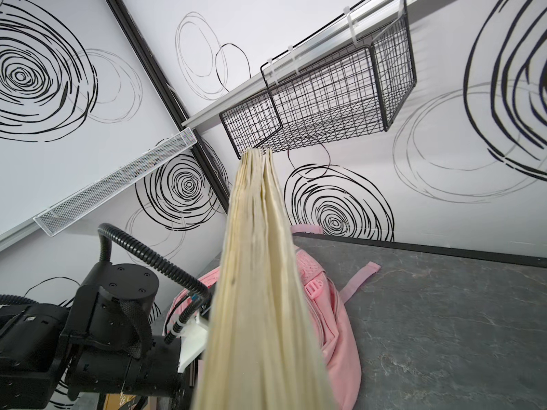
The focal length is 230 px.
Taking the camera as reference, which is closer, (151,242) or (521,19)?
(521,19)

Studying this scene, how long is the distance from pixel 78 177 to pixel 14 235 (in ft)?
0.606

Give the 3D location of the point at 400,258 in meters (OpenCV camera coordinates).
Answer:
(0.261, 0.105, 0.500)

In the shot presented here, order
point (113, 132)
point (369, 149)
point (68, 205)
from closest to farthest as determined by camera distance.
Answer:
1. point (369, 149)
2. point (68, 205)
3. point (113, 132)

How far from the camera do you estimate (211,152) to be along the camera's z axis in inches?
33.72

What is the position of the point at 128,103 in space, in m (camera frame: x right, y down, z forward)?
(-0.452, -0.297, 0.675)

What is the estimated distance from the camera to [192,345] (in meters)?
0.240

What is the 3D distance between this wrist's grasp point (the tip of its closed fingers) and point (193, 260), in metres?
0.801

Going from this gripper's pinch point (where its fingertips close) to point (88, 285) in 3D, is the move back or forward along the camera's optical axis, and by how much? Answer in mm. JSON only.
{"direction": "forward", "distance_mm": 107}

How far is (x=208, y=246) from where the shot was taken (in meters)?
0.874

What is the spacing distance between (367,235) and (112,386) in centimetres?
57.2

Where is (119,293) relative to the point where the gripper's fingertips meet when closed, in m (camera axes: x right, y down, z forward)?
(-0.137, 0.029, 0.113)

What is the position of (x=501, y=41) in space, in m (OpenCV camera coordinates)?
(0.290, -0.196, 0.317)

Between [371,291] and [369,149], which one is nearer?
[371,291]

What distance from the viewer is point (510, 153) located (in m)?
0.373

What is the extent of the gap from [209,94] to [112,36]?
0.332 metres

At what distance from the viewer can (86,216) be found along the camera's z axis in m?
0.601

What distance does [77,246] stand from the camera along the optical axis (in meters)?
0.586

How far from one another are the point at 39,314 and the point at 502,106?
62.8 cm

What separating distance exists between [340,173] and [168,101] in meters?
0.599

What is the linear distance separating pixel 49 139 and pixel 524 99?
0.937m

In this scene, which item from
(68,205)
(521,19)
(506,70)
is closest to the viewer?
(521,19)

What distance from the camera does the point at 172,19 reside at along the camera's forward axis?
58.3 cm

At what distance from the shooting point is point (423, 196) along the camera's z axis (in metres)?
0.483

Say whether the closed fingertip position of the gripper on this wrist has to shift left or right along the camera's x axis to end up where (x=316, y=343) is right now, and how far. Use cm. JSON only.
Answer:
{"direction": "right", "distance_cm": 2.0}

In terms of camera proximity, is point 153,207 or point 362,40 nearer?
point 362,40

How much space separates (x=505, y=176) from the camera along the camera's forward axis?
0.392 metres
